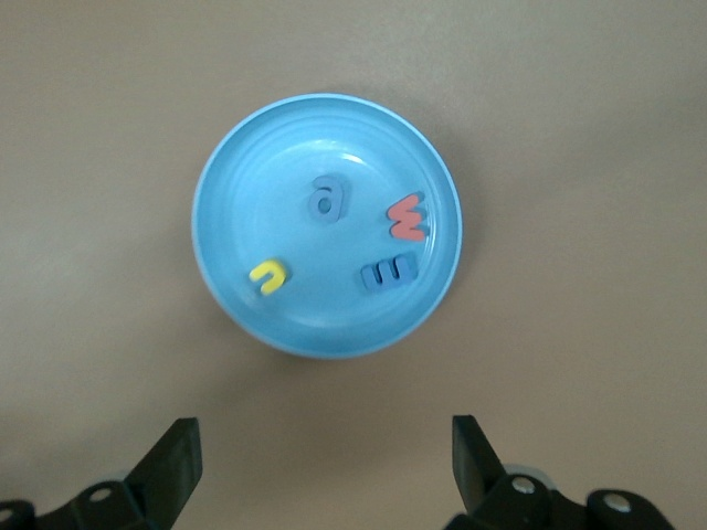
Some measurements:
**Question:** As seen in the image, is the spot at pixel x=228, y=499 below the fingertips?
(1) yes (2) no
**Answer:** (1)

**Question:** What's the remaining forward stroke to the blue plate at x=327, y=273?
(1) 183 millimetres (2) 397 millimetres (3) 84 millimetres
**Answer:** (1)

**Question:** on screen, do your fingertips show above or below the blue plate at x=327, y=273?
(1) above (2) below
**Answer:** (2)

